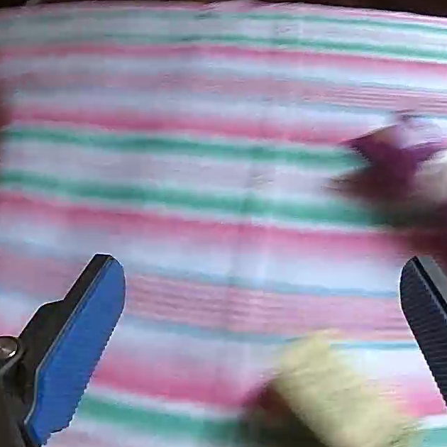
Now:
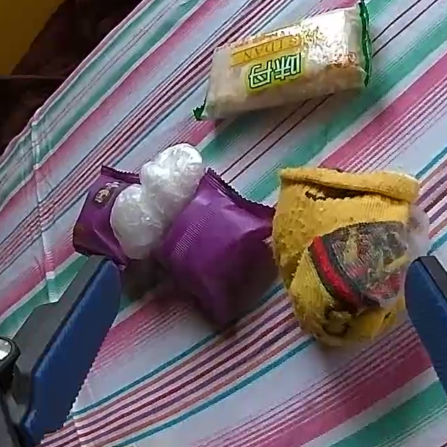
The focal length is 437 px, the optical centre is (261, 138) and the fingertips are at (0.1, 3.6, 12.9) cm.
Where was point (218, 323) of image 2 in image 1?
out of view
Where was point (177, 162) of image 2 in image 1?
out of view
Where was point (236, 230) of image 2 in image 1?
out of view
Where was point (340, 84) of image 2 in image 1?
out of view
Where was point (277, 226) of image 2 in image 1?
out of view
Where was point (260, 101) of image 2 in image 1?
out of view
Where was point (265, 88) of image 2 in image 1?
out of view
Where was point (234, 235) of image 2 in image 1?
out of view
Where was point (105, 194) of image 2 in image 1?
[437, 139]
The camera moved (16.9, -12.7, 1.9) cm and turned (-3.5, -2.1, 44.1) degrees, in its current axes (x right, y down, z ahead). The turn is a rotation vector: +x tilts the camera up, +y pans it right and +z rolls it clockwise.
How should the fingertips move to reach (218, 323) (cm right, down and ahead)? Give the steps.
Same point in image 1: out of view, so can't triangulate
Estimated depth ~ 20.4 cm
Right of the camera ~ -2.2 cm
Down from the camera ~ 9.3 cm
Offset = (right, down, depth) - fingertips = (-2.2, 9.3, 20.4) - (0.1, 3.6, 12.9) = (-2.3, 5.7, 7.5) cm
Would closing now pinch that exact spot? no
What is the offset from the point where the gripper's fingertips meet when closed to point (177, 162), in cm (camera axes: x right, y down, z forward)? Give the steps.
Same point in image 1: out of view, so can't triangulate
Estimated depth ~ 22.4 cm
Right of the camera = (x - centre x) * depth / focal length = (177 - 261) * 22.4 / 437 = -4.3 cm
Down from the camera = (y - centre y) * depth / focal length = (162 - 138) * 22.4 / 437 = 1.2 cm
Offset = (right, down, depth) - fingertips = (-4.3, 1.2, 22.4) - (0.1, 3.6, 12.9) = (-4.4, -2.4, 9.5) cm
Would closing now pinch that exact spot? no
